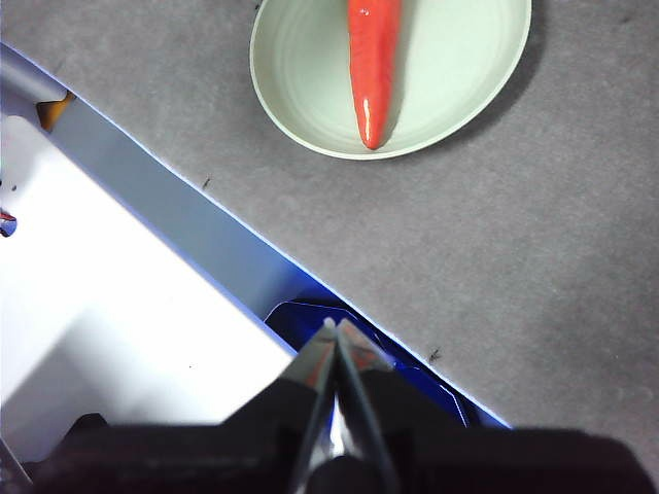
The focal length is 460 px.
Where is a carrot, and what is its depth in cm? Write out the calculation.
Pixel: (374, 20)
Opposite edges: (351, 74), (392, 74)
Size in pixels = 392 − 351 = 41 px
Real size ≈ 2.9 cm
Depth = focal length × real size ÷ size in pixels = 460 × 2.9 ÷ 41 = 32.5 cm
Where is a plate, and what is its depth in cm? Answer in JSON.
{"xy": [458, 51], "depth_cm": 33.0}
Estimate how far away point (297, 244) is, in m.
0.331
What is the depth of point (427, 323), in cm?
29.2
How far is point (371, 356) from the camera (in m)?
0.108
